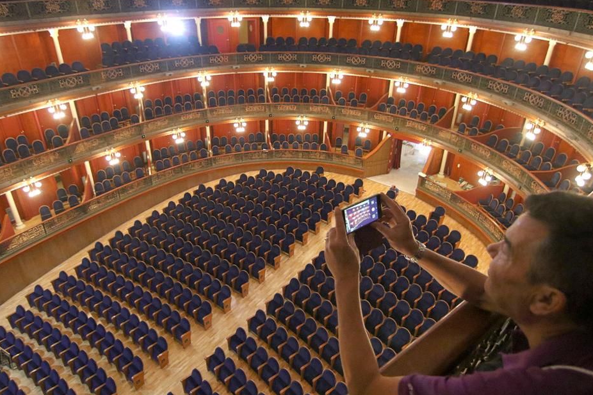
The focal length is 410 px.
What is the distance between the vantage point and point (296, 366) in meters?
10.7

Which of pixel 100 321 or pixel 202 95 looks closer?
pixel 100 321

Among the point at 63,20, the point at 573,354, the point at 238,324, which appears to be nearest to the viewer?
the point at 573,354

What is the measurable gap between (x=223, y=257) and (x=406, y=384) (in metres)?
13.7

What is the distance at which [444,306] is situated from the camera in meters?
11.3

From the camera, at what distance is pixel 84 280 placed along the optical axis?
14.4 metres

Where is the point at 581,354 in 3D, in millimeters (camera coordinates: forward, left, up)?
(1078, -707, -391)

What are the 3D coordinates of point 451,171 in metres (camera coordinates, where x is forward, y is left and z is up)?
(20.10, -7.38, 1.28)

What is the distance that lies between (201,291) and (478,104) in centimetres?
1468

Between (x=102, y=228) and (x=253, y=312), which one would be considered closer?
(x=253, y=312)

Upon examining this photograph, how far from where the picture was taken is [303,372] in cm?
1042

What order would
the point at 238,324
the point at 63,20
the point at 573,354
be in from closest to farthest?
the point at 573,354, the point at 238,324, the point at 63,20

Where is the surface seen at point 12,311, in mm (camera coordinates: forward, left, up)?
(13724, 9586, -3835)

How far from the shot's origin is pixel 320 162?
20745 mm

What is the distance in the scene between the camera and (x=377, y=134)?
21588mm

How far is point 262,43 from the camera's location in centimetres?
2177

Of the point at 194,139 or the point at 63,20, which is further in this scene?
the point at 194,139

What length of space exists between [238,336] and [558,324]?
11.0 m

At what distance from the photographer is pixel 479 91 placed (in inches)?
660

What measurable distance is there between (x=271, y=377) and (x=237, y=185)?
9629 mm

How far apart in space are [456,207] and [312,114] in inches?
326

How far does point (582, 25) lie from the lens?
44.2 feet

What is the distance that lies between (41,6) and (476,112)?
60.4ft
